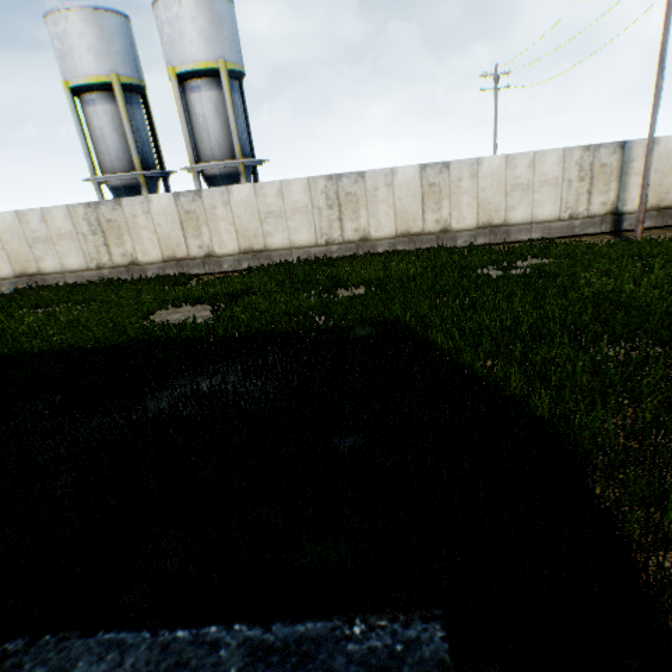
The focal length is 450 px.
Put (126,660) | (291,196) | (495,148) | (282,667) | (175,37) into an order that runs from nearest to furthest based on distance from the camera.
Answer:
(282,667) → (126,660) → (291,196) → (175,37) → (495,148)

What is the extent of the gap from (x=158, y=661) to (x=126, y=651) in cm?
26

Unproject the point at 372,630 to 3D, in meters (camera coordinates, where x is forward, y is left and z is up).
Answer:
(2.69, -0.24, -1.89)

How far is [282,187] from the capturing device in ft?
67.7

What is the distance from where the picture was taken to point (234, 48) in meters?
25.4

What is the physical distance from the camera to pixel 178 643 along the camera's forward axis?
9.18 ft

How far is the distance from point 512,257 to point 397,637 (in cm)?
1628

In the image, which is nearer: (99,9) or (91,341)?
(91,341)

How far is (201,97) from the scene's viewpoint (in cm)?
2549

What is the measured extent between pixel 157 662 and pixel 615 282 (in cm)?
1194

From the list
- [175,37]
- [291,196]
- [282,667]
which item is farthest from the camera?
[175,37]

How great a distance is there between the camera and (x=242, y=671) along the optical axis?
8.39ft

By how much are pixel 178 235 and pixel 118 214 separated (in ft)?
9.05

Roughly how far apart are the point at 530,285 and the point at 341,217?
1062 cm

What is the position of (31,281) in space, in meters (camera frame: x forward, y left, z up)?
(22.72, 14.67, 2.51)

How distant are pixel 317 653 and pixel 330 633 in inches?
5.7

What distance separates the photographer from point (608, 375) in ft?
21.3

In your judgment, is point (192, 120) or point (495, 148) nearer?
point (192, 120)

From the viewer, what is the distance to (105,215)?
21.5 meters

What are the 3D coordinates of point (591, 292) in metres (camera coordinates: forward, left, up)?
(10.63, -6.17, 1.01)

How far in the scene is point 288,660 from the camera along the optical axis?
2.58m

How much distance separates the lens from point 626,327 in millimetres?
8347

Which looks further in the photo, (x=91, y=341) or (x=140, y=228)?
(x=140, y=228)
